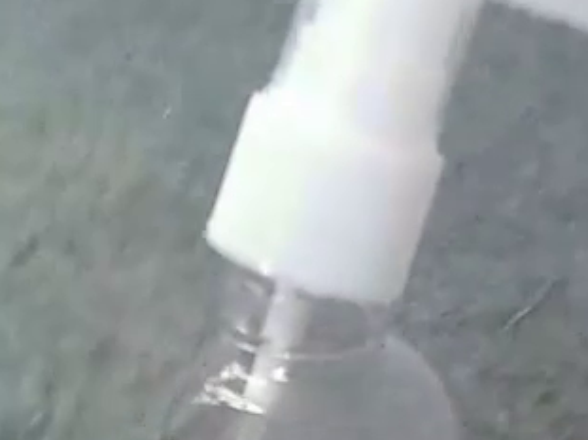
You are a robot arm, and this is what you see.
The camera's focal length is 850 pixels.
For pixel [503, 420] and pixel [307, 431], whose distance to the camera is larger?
Pixel [503, 420]
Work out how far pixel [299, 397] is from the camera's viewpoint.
115 mm
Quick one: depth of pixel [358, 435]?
116 mm
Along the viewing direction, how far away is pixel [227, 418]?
116 mm
